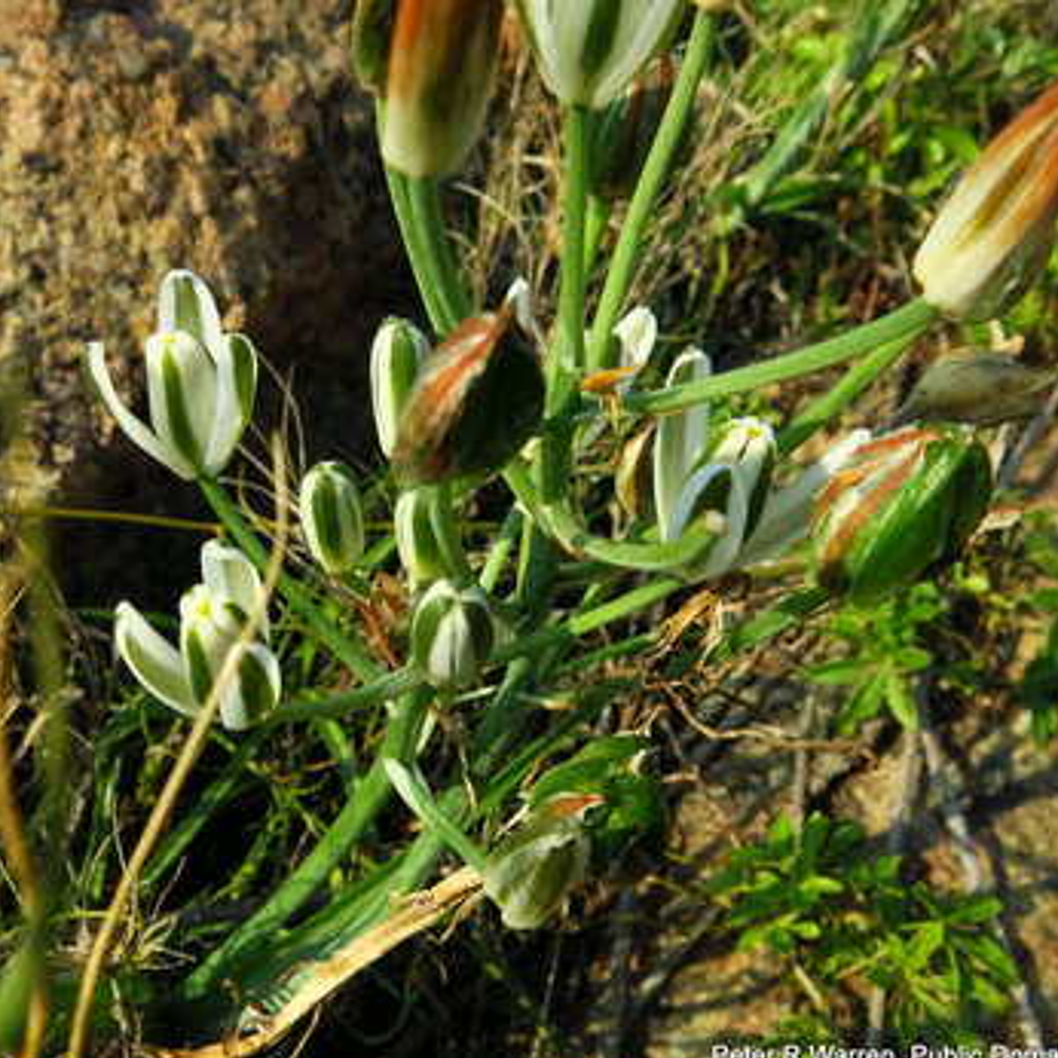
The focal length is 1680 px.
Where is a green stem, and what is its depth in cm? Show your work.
Position in the image: (790, 362)
Opposite edges: (625, 408), (937, 313)
Apparent size = √((937 - 625)² + (408 - 313)²) = 326 px
Actual size ≈ 3.1 cm
Depth = focal length · actual size / apparent size = 1680 · 3.1 / 326 = 16.0 cm
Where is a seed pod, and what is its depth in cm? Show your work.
Position in the image: (472, 402)
Opposite edges: (420, 481), (521, 301)
Apparent size = √((521 - 420)² + (481 - 301)²) = 206 px
Actual size ≈ 1.9 cm
Depth = focal length · actual size / apparent size = 1680 · 1.9 / 206 = 15.5 cm
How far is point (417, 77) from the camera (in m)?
0.155
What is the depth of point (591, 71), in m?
0.162
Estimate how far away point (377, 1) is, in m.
0.162
